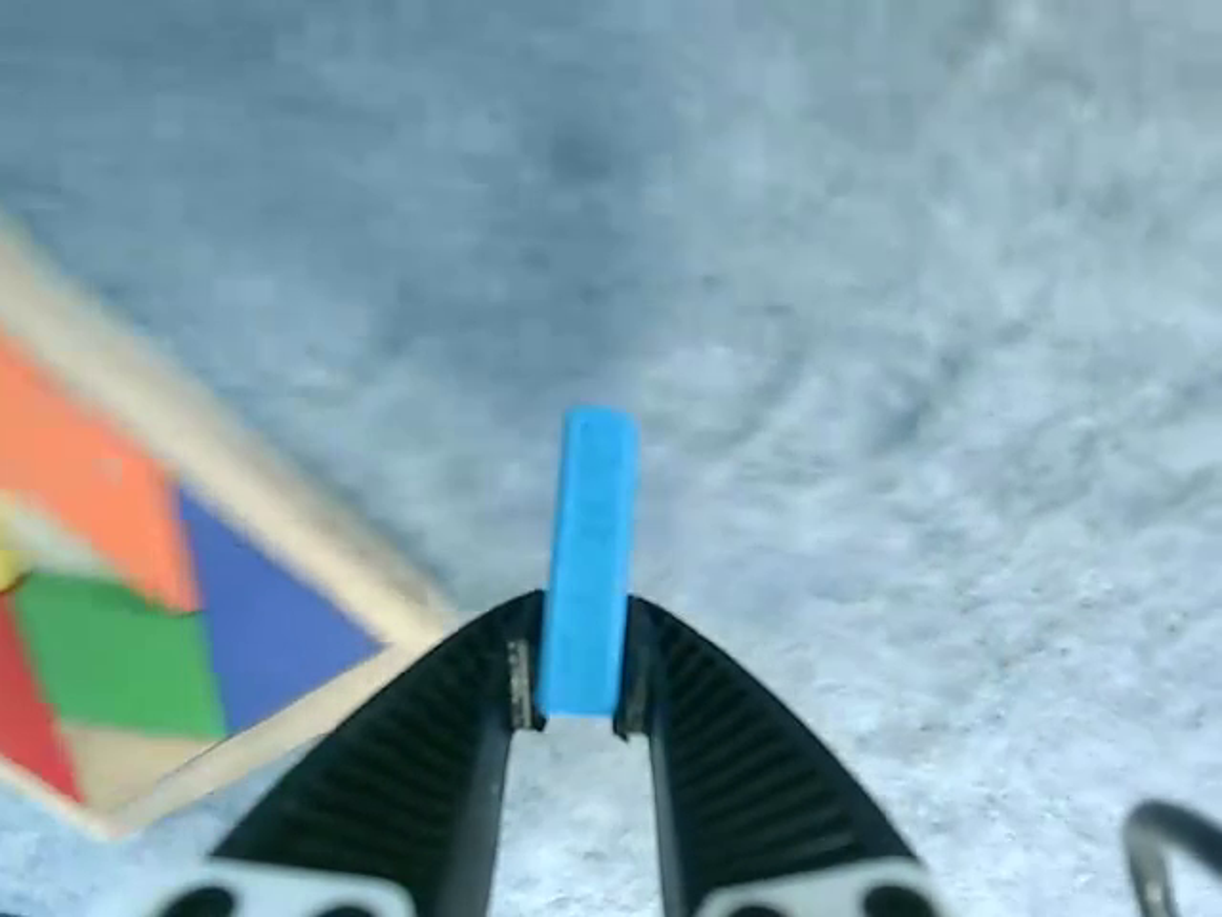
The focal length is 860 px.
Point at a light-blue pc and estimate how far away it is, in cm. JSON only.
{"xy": [590, 490], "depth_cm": 10.5}
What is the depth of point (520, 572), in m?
0.159
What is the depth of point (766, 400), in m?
0.135
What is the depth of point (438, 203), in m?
0.121
